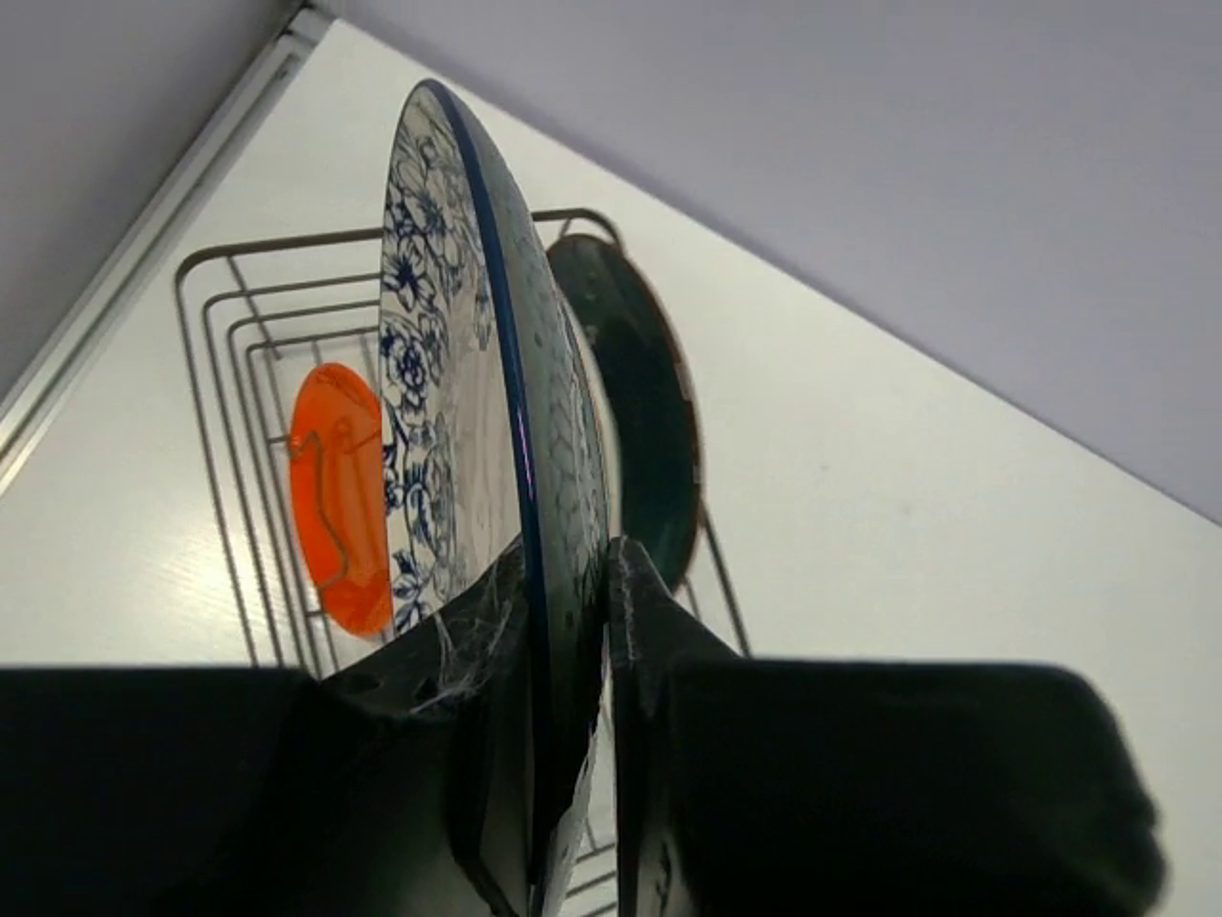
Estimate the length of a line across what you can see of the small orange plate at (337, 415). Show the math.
Actual span ~ 14.9 cm
Edge pixels: (329, 363), (345, 626)
Span in the image = sqrt((345 - 329)**2 + (626 - 363)**2) = 263 px
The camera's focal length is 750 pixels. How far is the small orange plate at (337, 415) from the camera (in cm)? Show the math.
Distance from the camera = focal length * actual span / span in the image = 750 * 14.9 / 263 = 42.5 cm
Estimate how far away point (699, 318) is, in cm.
60.2
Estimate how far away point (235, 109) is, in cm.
53.2
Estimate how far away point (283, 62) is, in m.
0.550
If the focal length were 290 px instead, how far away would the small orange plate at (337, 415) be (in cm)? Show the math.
Distance from the camera = focal length * actual span / span in the image = 290 * 14.9 / 263 = 16.4 cm
